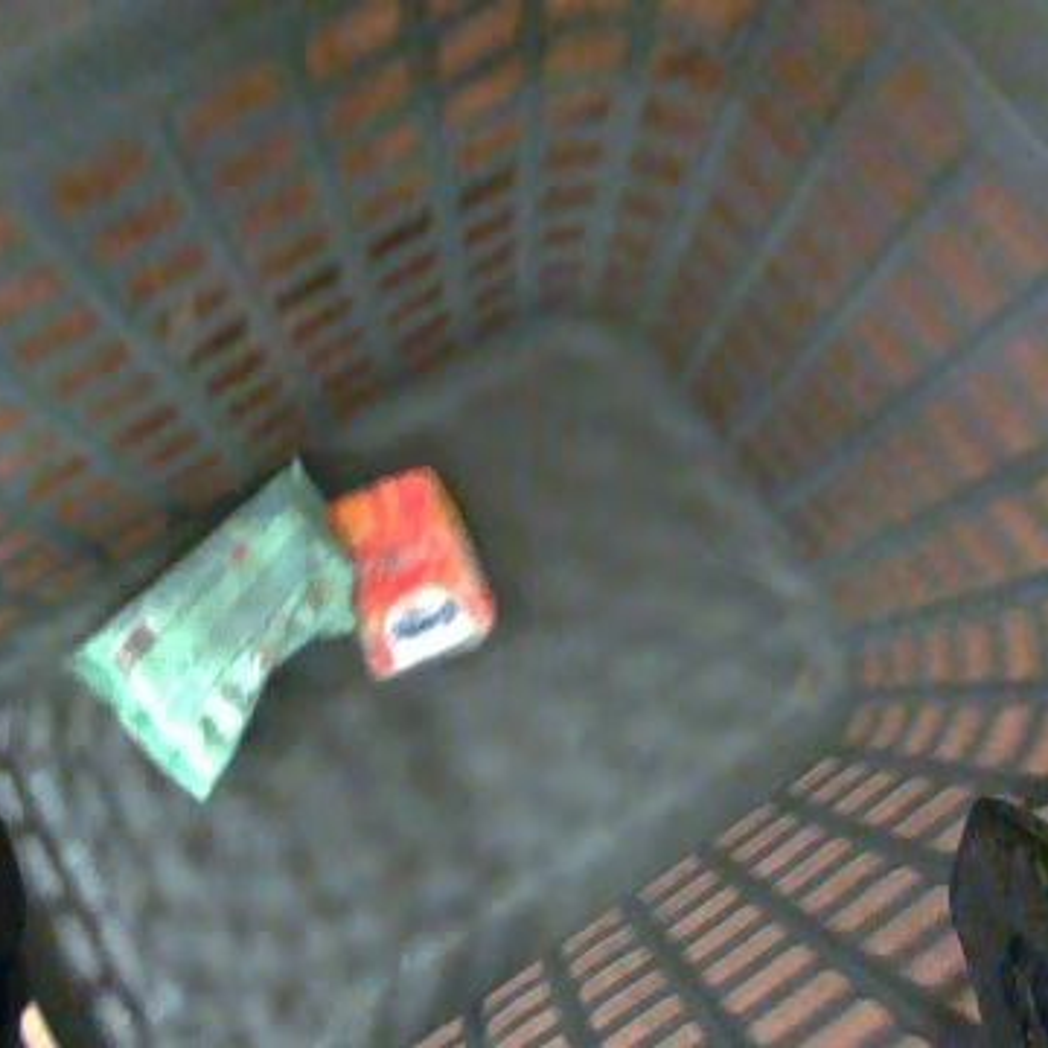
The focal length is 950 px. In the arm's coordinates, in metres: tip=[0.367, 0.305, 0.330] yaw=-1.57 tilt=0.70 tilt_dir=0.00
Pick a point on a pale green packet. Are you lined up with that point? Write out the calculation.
Pale green packet: pixel (248, 598)
Where the gripper would land, going straight down: (491, 786)
Offset right in the image ≈ -0.097 m
Offset up in the image ≈ 0.071 m
Image right, in the arm's axes = (cos(yaw), sin(yaw)) = (cos(-1.57), sin(-1.57)) = (0.001, -1.000)
Image up, in the arm's axes = (-sin(yaw), cos(yaw)) = (1.000, 0.001)
Move = offset right * image right + offset up * image up = -0.097 * (0.001, -1.000) + 0.071 * (1.000, 0.001) = (0.071, 0.097) m
Goal = tip + move = (0.367, 0.305) + (0.071, 0.097) = (0.438, 0.402) m
Length of the move = sqrt(0.071^2 + 0.097^2) = 0.120 m
Lined up (within 0.02 m)? 0.120 >= 0.02, so no
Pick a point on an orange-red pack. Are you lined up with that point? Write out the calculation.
Orange-red pack: pixel (423, 598)
Where the gripper would land, going straight down: (491, 786)
Offset right in the image ≈ -0.029 m
Offset up in the image ≈ 0.073 m
Image right, in the arm's axes = (cos(yaw), sin(yaw)) = (cos(-1.57), sin(-1.57)) = (0.001, -1.000)
Image up, in the arm's axes = (-sin(yaw), cos(yaw)) = (1.000, 0.001)
Move = offset right * image right + offset up * image up = -0.029 * (0.001, -1.000) + 0.073 * (1.000, 0.001) = (0.073, 0.029) m
Goal = tip + move = (0.367, 0.305) + (0.073, 0.029) = (0.440, 0.334) m
Length of the move = sqrt(0.073^2 + 0.029^2) = 0.079 m
Lined up (within 0.02 m)? 0.079 >= 0.02, so no
